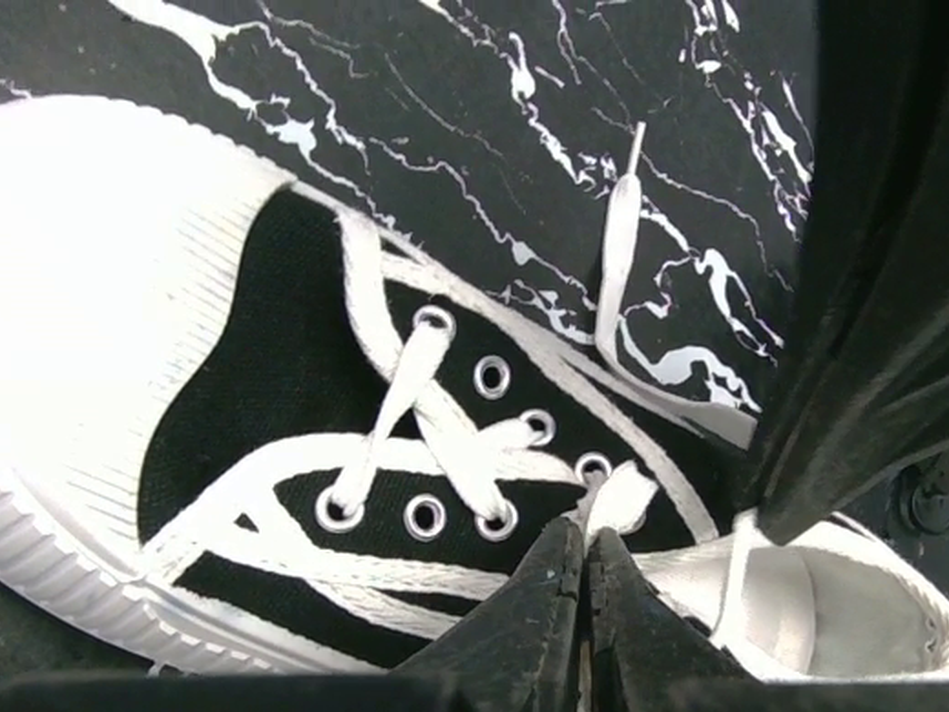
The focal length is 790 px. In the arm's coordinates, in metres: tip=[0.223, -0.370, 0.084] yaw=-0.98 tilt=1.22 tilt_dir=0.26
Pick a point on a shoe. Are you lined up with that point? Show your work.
Shoe: pixel (219, 420)
Going straight down, the gripper lands at: (406, 559)
Error right in the image: about -0.058 m
Error up in the image: about 0.019 m
Image right, in the arm's axes = (cos(yaw), sin(yaw)) = (cos(-0.98), sin(-0.98)) = (0.557, -0.830)
Image up, in the arm's axes = (-sin(yaw), cos(yaw)) = (0.830, 0.557)
Move = error right * image right + error up * image up = -0.058 * (0.557, -0.830) + 0.019 * (0.830, 0.557) = (-0.017, 0.059) m
Goal = tip + move = (0.223, -0.370) + (-0.017, 0.059) = (0.206, -0.311) m
Length of the move = sqrt((-0.017)^2 + 0.059^2) = 0.061 m
Lined up (within 0.02 m)? 0.061 >= 0.02, so no
